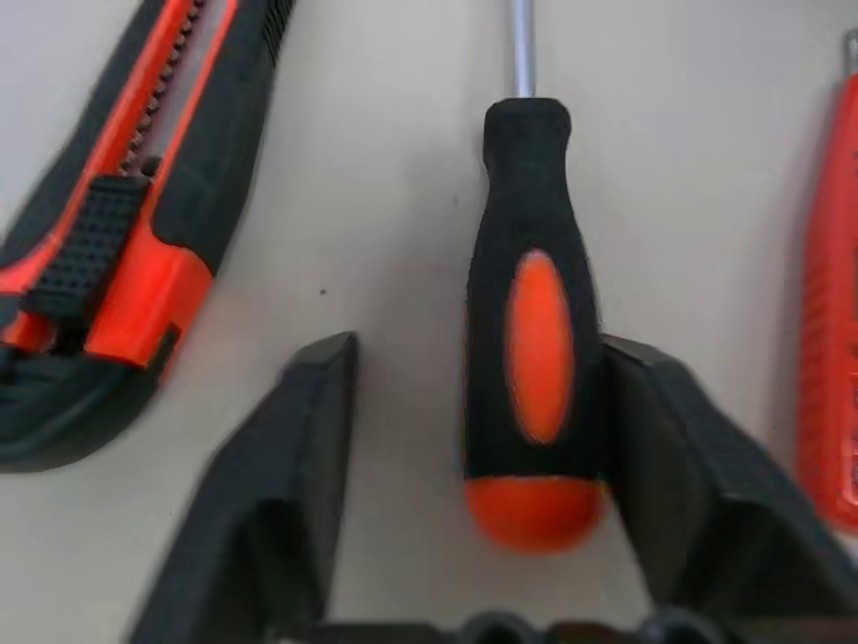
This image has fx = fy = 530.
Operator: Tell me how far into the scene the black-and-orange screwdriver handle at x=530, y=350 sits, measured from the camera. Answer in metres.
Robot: 0.084 m, roughly.
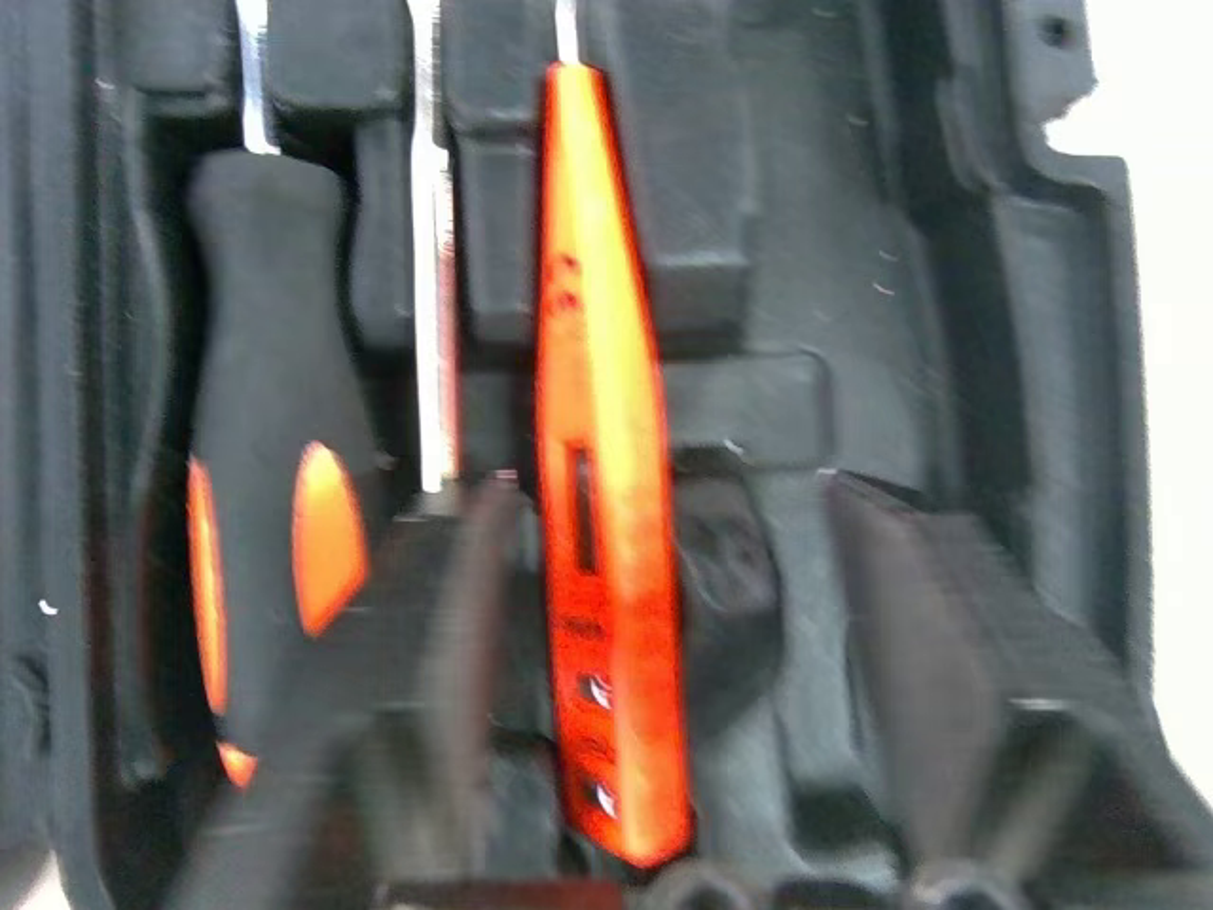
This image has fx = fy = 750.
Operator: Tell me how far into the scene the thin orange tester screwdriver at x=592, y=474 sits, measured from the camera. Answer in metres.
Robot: 0.099 m, roughly.
